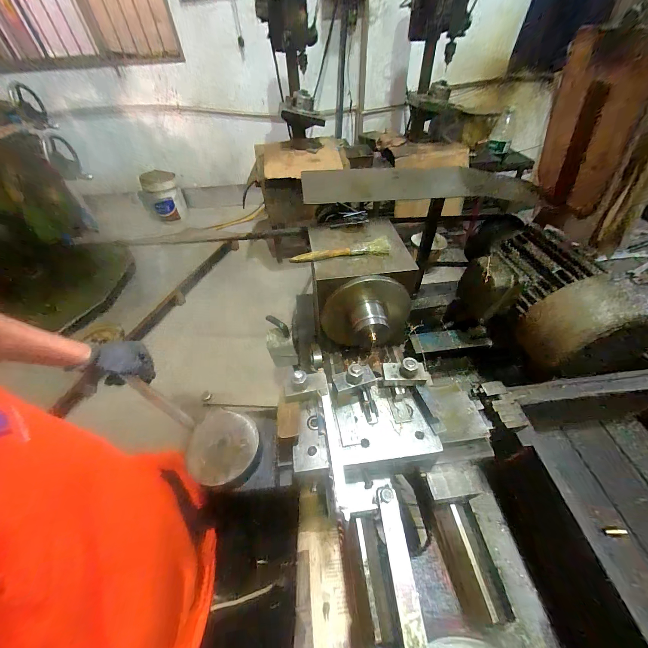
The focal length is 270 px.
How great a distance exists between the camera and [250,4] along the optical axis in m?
1.801

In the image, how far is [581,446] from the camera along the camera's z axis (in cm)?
47.0

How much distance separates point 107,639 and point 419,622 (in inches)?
10.40

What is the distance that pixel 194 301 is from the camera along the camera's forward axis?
6.267 feet

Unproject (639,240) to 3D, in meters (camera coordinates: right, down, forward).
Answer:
(0.837, -0.222, 0.725)

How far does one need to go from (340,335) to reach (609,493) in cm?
48.3

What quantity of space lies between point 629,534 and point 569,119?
2.443ft

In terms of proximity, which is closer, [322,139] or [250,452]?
[250,452]

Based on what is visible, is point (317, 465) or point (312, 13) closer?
point (317, 465)

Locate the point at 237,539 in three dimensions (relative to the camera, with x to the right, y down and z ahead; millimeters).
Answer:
(-152, 377, 479)

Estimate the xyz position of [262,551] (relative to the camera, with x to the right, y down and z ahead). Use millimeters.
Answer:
(-106, 395, 474)

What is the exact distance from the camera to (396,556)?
297 millimetres

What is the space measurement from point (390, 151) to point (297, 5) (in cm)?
87.1

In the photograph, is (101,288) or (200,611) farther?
(101,288)

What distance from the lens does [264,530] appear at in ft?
1.604

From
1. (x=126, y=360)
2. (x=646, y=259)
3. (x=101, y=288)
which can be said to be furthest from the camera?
(x=101, y=288)

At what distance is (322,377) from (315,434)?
0.233ft

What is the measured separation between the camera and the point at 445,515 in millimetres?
340

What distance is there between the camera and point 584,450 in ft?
1.526

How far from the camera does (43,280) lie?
1616 mm

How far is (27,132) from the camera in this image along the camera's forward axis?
4.702 feet

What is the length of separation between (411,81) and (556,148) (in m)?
2.147

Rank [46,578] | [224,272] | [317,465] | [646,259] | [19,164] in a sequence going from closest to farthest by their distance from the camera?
[46,578]
[317,465]
[646,259]
[19,164]
[224,272]
